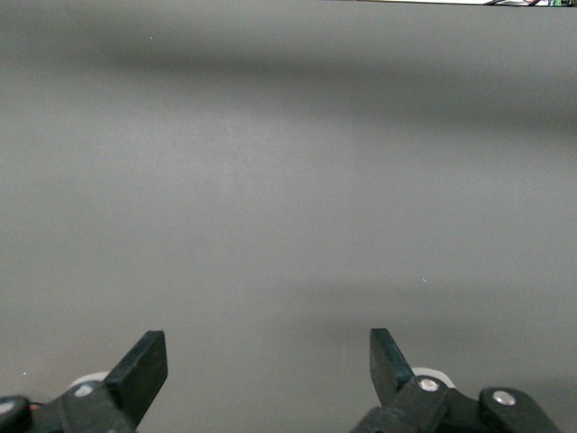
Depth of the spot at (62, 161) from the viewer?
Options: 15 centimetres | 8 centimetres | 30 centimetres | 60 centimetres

60 centimetres

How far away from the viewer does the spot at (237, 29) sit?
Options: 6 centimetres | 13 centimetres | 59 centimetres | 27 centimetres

59 centimetres

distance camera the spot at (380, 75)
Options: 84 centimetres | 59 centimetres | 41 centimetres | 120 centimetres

59 centimetres

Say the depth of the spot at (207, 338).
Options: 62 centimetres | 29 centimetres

62 centimetres

